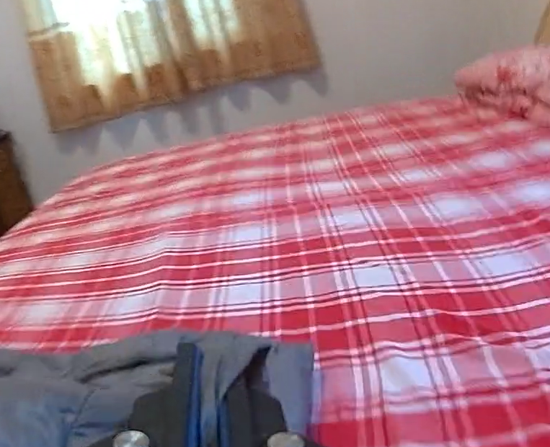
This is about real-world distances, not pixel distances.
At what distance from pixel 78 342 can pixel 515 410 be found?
0.503 m

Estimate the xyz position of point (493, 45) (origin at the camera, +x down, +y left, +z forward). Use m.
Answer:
(-0.959, -1.216, 2.055)

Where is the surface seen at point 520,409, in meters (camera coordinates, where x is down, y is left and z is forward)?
(0.144, -0.207, 0.297)

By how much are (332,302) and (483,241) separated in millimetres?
225

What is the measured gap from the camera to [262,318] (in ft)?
1.649

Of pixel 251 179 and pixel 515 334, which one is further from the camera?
pixel 251 179

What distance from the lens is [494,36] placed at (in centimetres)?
203.8

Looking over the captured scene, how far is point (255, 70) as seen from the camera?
216.9cm

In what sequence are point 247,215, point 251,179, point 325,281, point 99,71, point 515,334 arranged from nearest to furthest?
1. point 515,334
2. point 325,281
3. point 247,215
4. point 251,179
5. point 99,71

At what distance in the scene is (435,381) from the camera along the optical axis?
353mm

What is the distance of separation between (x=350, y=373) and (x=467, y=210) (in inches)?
14.18

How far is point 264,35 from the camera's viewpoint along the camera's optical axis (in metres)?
2.100

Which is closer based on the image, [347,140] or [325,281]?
[325,281]

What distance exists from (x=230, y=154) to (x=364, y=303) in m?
0.834

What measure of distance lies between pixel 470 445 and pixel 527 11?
2.062 metres

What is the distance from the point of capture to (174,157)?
1.367m

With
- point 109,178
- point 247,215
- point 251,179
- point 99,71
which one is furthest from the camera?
point 99,71

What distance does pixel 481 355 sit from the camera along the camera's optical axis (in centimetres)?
36.4

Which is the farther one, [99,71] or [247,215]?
[99,71]

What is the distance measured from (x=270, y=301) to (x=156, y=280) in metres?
0.199

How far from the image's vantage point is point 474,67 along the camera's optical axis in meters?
1.205

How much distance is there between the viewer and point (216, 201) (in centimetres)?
88.7

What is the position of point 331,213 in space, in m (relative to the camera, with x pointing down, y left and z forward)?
(-0.017, -0.094, 0.723)
